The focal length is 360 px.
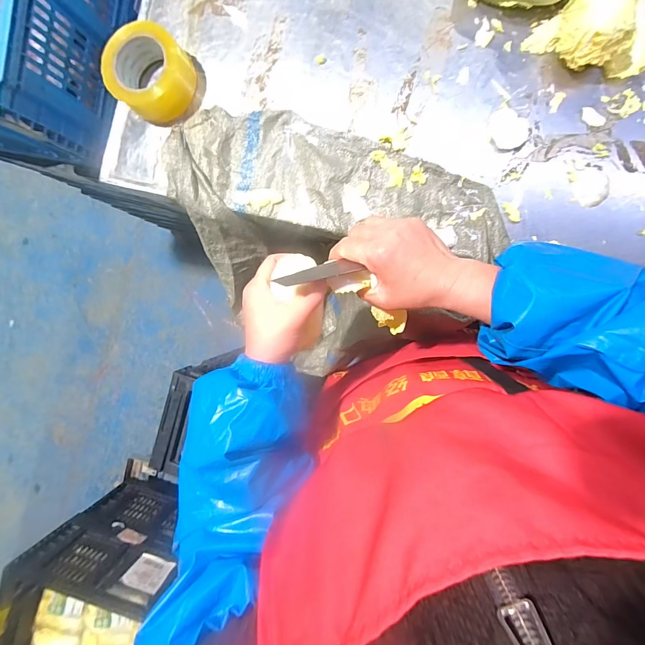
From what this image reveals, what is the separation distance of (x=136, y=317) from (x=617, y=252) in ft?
4.744

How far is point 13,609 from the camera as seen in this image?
0.947 m

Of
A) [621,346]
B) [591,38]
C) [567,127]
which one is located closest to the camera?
[621,346]

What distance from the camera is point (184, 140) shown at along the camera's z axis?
51.4 centimetres

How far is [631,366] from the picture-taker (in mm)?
246

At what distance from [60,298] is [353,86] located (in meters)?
1.399

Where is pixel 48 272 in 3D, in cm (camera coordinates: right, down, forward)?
(-105.8, -20.4, 140.3)

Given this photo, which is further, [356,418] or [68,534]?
[68,534]

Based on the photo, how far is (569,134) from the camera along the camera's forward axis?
44.1 centimetres

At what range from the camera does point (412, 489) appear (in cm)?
21.0

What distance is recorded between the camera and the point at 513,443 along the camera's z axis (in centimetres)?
21.2

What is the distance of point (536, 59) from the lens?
43.9 cm

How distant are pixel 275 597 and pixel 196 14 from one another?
69.9cm

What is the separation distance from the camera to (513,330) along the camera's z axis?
0.279m

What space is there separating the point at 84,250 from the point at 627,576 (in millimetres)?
1663

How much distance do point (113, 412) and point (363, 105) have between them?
4.749ft

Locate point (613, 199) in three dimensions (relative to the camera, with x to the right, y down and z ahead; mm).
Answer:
(377, -161, 439)

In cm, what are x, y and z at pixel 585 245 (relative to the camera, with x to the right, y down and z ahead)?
(34.8, -10.5, 45.6)

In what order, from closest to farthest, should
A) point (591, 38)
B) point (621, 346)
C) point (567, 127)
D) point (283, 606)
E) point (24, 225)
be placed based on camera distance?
point (283, 606)
point (621, 346)
point (591, 38)
point (567, 127)
point (24, 225)

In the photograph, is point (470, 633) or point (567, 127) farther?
point (567, 127)

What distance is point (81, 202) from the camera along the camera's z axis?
1.335 meters

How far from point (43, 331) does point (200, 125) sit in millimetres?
1317

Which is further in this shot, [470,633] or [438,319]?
[438,319]
